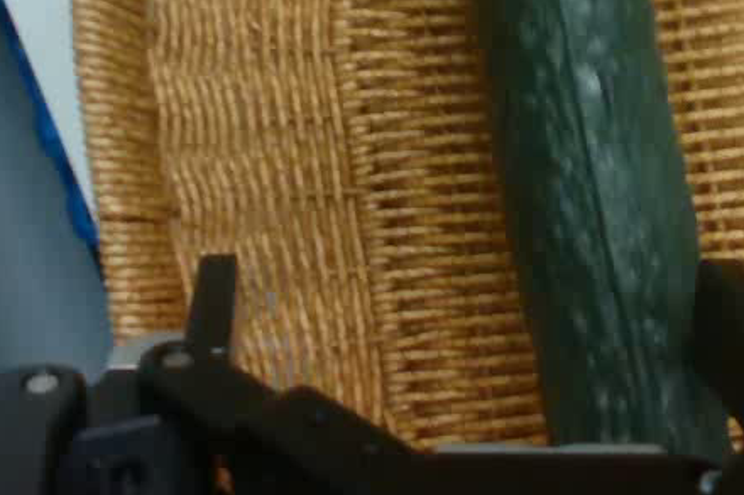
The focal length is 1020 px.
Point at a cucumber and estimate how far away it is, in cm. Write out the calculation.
Location: (577, 87)
Endpoints: (494, 103), (666, 74)
Span in pixels = √((666 − 494)² + (103 − 74)²) = 174 px
Actual span ≈ 3.9 cm
Depth = focal length × actual span ÷ span in pixels = 1020 × 3.9 ÷ 174 = 22.9 cm
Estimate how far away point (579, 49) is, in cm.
22.9
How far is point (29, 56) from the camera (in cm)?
33.1
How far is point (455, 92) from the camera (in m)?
0.279
